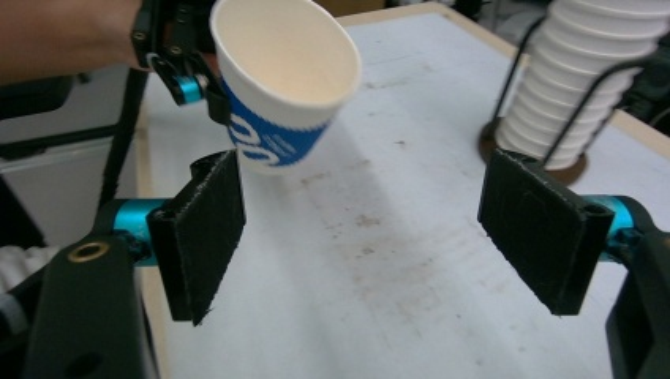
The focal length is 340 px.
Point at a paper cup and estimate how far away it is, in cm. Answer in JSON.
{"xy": [286, 52], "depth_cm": 20.1}
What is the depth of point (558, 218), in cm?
7.7
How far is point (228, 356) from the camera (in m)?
0.23
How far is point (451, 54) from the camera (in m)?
0.52
